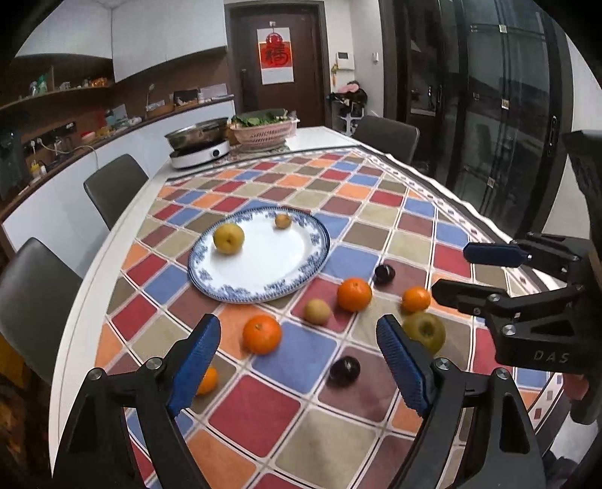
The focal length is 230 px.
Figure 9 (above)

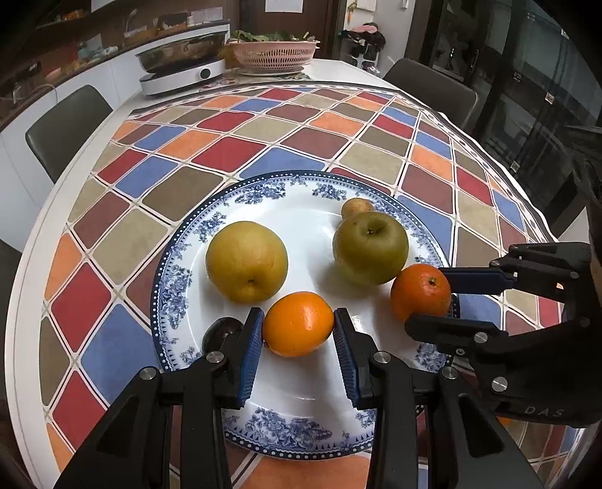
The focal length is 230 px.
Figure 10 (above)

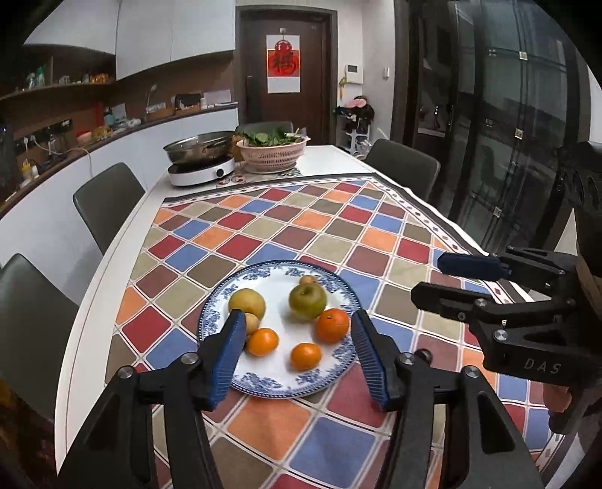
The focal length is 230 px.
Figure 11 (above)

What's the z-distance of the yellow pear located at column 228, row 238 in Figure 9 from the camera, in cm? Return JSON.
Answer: {"answer_cm": 32.5}
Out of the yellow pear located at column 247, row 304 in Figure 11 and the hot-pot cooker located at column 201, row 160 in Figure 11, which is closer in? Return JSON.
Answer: {"answer": "yellow pear"}
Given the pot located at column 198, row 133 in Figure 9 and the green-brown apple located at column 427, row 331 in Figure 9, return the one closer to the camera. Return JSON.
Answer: {"answer": "green-brown apple"}
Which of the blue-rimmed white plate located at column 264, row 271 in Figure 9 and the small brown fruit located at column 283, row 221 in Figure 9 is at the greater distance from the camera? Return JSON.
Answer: {"answer": "small brown fruit"}
